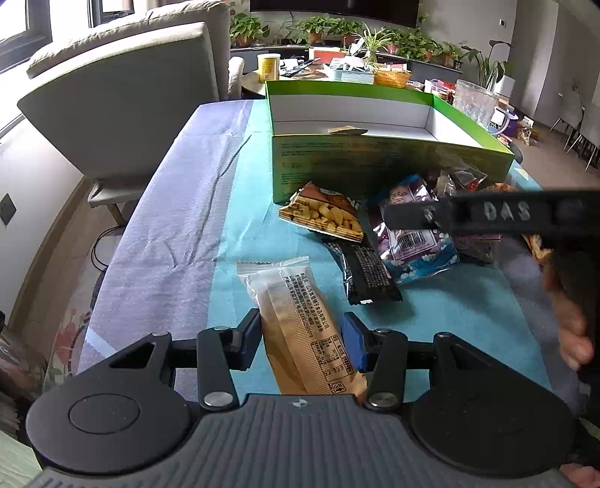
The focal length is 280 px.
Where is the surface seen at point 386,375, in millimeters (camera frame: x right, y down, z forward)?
(24, 34, 70)

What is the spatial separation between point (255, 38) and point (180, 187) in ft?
7.733

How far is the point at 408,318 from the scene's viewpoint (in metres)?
0.176

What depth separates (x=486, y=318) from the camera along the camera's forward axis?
175 millimetres

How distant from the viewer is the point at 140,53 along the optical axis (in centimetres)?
40.2

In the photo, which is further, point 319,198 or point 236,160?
point 236,160

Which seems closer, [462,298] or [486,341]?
[486,341]

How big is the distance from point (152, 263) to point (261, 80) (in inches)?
38.09

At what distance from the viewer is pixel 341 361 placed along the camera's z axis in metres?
0.133

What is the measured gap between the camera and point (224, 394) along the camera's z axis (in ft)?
0.204

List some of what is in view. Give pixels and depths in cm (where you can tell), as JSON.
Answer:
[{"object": "blue tablecloth", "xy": [169, 225], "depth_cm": 23.1}, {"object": "glass bowl", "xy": [474, 101]}, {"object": "peanut packet", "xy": [323, 218], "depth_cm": 21.1}, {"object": "purple packet", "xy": [416, 244], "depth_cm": 19.6}, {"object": "open green box", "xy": [375, 165], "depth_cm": 23.7}, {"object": "grey armchair", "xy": [124, 105], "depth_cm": 52.5}]

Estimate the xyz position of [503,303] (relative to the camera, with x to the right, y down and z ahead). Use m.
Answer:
(0.168, 0.043, 0.184)

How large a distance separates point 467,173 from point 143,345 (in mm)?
269

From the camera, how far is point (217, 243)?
0.218 m

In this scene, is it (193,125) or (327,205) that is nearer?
(327,205)

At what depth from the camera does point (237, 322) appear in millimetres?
171

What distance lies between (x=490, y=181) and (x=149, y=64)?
0.650 metres

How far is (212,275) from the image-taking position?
195 mm
